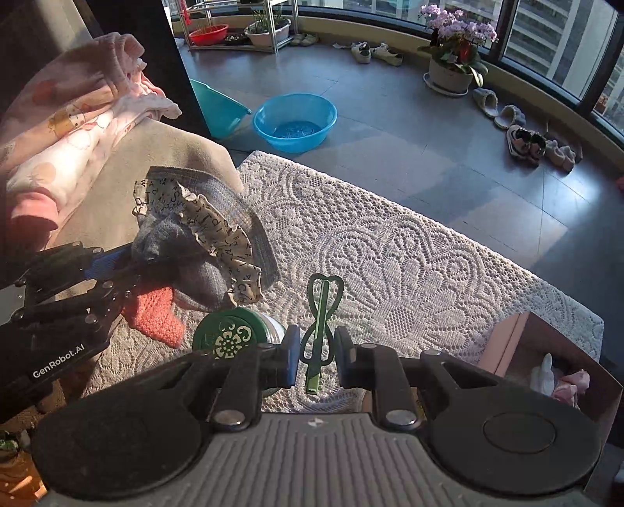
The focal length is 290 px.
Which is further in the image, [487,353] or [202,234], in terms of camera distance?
[487,353]

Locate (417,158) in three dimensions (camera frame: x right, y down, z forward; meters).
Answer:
(0.425, -0.428, 1.097)

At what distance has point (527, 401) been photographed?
5.1cm

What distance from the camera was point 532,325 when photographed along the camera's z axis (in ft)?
0.739

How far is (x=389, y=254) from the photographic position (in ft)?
1.066

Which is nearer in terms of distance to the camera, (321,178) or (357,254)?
(357,254)

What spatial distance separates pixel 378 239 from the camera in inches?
13.15

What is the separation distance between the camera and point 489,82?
4.170 ft

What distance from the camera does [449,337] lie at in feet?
0.919

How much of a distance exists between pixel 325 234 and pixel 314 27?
6.671 ft

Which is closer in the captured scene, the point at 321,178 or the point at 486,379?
the point at 486,379

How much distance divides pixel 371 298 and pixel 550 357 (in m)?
0.205

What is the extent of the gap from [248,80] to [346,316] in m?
1.664

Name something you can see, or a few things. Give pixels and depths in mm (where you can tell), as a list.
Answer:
- lace-covered table (390, 254)
- pink box (519, 343)
- green lid (230, 339): 214 mm
- green clip (321, 324)
- blue basin (295, 121): 1198 mm
- grey garment (203, 238): 161 mm

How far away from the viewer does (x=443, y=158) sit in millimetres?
1096

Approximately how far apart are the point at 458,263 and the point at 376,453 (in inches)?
12.38

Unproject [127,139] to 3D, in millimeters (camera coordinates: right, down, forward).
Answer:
(-210, -137, 253)

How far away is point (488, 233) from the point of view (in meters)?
0.937
